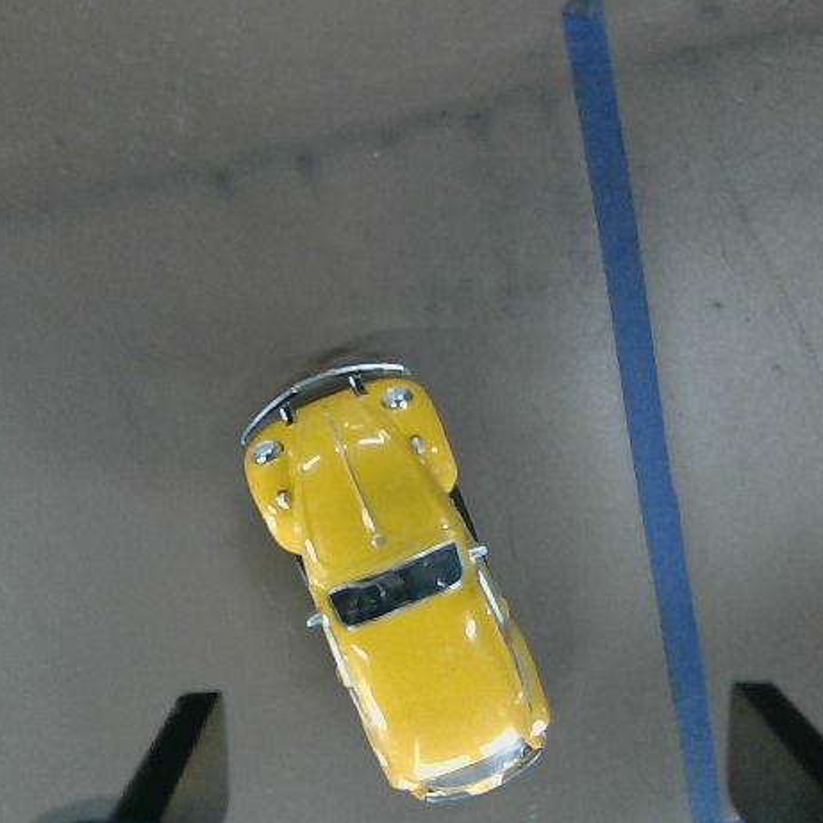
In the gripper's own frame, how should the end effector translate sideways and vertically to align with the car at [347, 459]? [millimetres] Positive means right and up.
-26, 45
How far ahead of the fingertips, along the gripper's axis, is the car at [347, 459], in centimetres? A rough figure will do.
3
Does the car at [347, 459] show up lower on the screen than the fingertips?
no
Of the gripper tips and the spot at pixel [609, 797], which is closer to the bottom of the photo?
the spot at pixel [609, 797]
